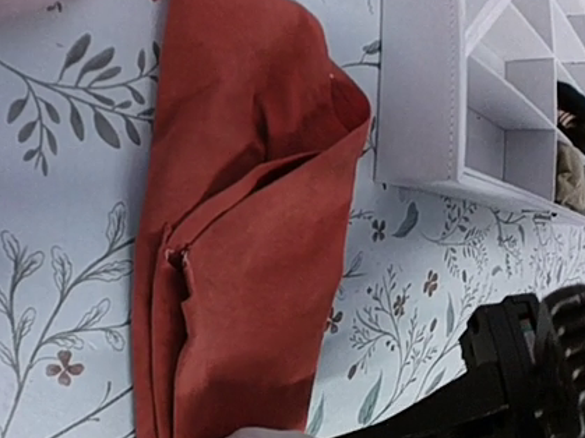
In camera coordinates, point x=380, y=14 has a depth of 0.24 metres.
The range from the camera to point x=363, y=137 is 0.19 metres.
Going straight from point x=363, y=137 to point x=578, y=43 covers 0.36 metres.
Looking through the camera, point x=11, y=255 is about 0.13 metres away.
